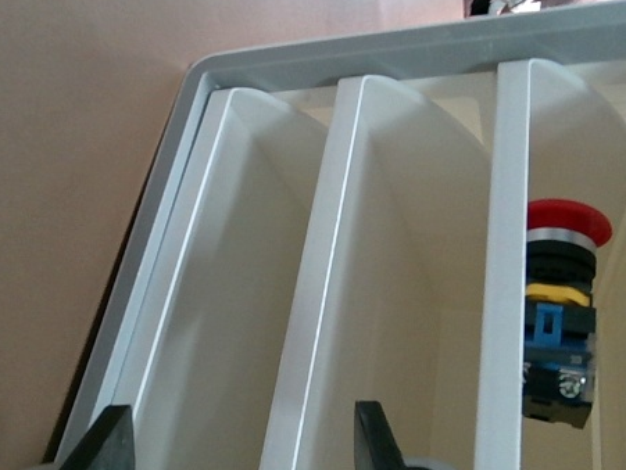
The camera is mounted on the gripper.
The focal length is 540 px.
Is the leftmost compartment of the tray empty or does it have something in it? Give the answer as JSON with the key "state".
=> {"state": "empty"}
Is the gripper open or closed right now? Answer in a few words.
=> It is open.
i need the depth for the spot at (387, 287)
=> About 29.3 cm
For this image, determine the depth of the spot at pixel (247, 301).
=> About 28.0 cm
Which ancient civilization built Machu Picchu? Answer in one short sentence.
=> The Inca built Machu Picchu.
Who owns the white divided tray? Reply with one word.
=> Unknown
